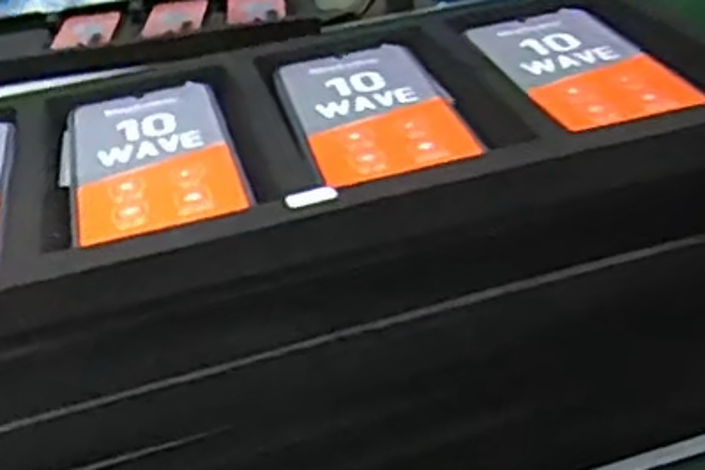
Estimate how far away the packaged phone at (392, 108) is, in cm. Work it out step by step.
Edge pixels: (277, 71), (485, 150)
Actual size across the line of sight ≈ 11.4 cm
Apparent size = sqrt((485 - 277)^2 + (150 - 71)^2) = 222 px
Focal length ≈ 990 px
Depth = focal length * actual size / apparent size = 990 * 11.4 / 222 = 50.8 cm
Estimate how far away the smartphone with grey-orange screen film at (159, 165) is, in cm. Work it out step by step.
Edge pixels: (71, 220), (246, 182)
Actual size across the line of sight ≈ 8.8 cm
Apparent size = sqrt((246 - 71)^2 + (220 - 182)^2) = 179 px
Depth = focal length * actual size / apparent size = 990 * 8.8 / 179 = 48.7 cm
